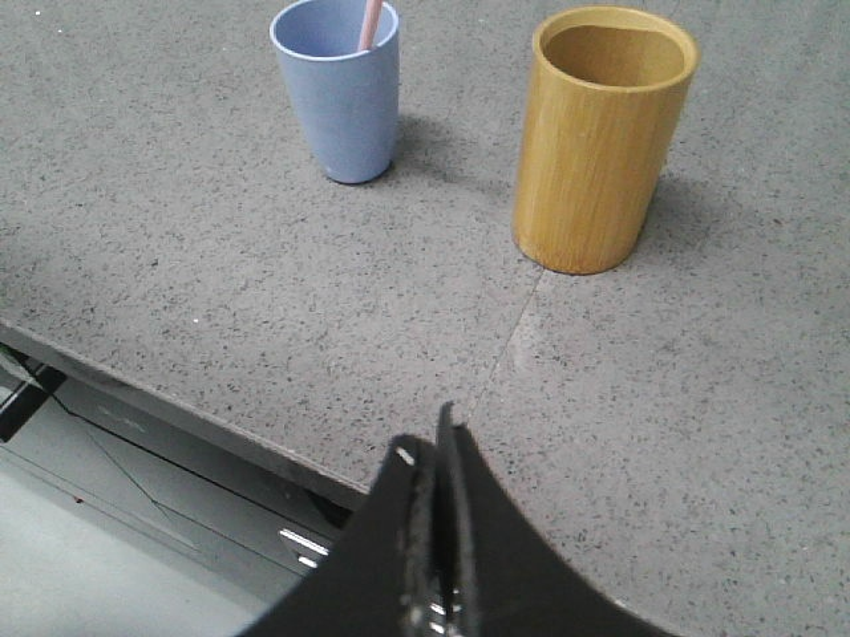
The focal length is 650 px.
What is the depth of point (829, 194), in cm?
44.6
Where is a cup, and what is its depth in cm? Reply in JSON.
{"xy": [340, 86], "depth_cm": 39.1}
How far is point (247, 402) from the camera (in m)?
0.36
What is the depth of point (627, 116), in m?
0.32
